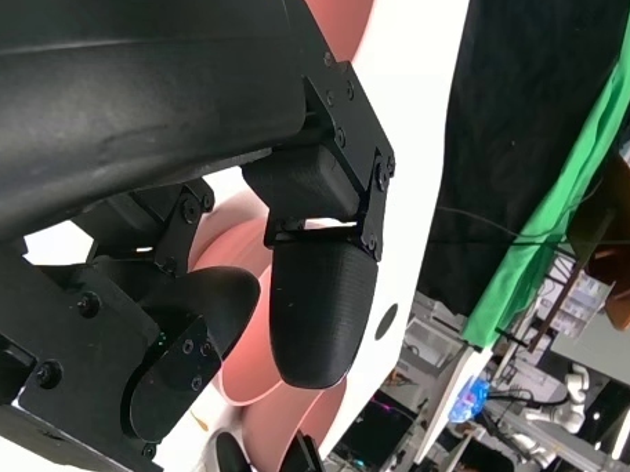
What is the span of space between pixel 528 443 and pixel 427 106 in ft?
10.191

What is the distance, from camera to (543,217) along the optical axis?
957mm

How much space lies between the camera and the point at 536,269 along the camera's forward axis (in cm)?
112.6

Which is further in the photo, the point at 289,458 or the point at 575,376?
the point at 575,376

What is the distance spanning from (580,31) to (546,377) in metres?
2.919

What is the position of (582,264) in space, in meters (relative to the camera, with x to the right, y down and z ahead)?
(0.512, 0.055, 1.044)

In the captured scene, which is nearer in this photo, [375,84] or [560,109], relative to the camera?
[375,84]

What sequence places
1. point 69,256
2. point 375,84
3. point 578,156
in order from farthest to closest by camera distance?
1. point 578,156
2. point 375,84
3. point 69,256

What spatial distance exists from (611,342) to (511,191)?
31.62 inches

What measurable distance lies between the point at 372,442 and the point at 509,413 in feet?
2.796

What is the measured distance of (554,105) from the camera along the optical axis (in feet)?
2.758

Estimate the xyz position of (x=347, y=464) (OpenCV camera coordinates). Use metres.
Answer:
(0.201, 1.413, 3.287)

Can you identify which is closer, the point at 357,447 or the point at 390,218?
the point at 390,218

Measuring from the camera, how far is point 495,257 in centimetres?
106.4

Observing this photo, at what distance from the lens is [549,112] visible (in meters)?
0.851

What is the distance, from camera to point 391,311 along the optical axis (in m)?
0.753

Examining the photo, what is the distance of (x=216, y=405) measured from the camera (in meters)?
0.421

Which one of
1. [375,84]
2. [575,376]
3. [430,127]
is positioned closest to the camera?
[375,84]

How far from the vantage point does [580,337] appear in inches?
59.40

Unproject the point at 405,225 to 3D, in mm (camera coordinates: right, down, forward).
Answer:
(107, -11, 649)

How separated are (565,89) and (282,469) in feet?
2.261

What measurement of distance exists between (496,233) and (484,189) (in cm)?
9.9

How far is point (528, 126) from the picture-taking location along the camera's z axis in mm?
879
